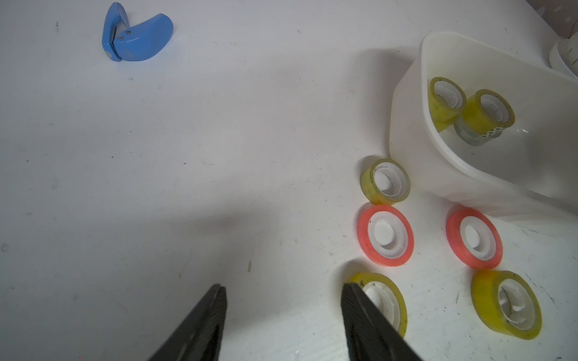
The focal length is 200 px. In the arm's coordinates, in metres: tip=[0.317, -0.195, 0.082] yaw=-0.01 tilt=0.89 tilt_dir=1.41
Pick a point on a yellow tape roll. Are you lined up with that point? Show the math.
Yellow tape roll: at (504, 319)
Going straight down, the gripper lands at: (269, 282)
Error right in the image ≈ 0.194 m
Error up in the image ≈ -0.027 m
Image right, in the arm's axes = (cos(yaw), sin(yaw)) = (cos(-0.01), sin(-0.01)) = (1.000, -0.010)
Image up, in the arm's axes = (-sin(yaw), cos(yaw)) = (0.010, 1.000)
Move = error right × image right + error up × image up = 0.194 × (1.000, -0.010) + (-0.027) × (0.010, 1.000) = (0.194, -0.029) m
Target = tip + move = (0.317, -0.195) + (0.194, -0.029) = (0.511, -0.224) m
Distance to move = √(0.194² + (-0.029)²) = 0.196 m
Lined up (within 0.02 m)? 0.196 ≥ 0.02, so no
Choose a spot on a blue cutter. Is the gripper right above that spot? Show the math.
Blue cutter: at (129, 43)
Going straight down, the gripper lands at: (269, 282)
Error right in the image ≈ -0.143 m
Error up in the image ≈ 0.196 m
Image right, in the arm's axes = (cos(yaw), sin(yaw)) = (cos(-0.01), sin(-0.01)) = (1.000, -0.010)
Image up, in the arm's axes = (-sin(yaw), cos(yaw)) = (0.010, 1.000)
Move = error right × image right + error up × image up = -0.143 × (1.000, -0.010) + 0.196 × (0.010, 1.000) = (-0.141, 0.197) m
Target = tip + move = (0.317, -0.195) + (-0.141, 0.197) = (0.176, 0.002) m
Distance to move = √((-0.141)² + 0.197²) = 0.242 m
Lined up (within 0.02 m)? 0.242 ≥ 0.02, so no
